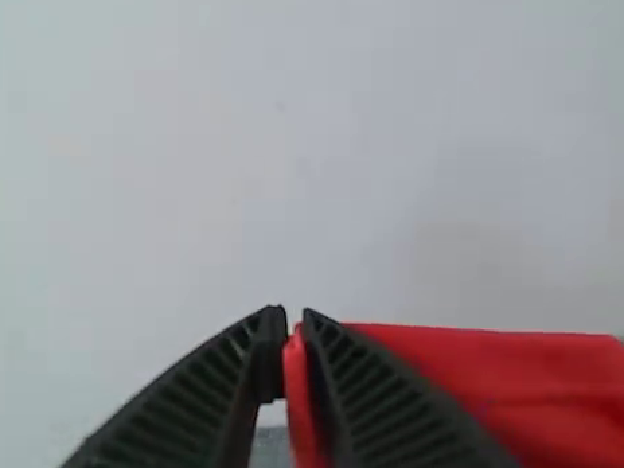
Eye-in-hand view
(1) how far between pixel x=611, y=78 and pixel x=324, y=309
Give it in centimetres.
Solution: 26.2 centimetres
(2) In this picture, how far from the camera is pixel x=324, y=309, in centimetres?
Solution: 47.8 centimetres
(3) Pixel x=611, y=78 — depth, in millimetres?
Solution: 400 millimetres
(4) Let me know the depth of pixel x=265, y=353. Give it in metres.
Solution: 0.120 metres
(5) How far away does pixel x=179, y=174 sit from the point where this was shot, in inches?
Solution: 16.1 inches
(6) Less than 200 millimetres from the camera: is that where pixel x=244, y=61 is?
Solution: No
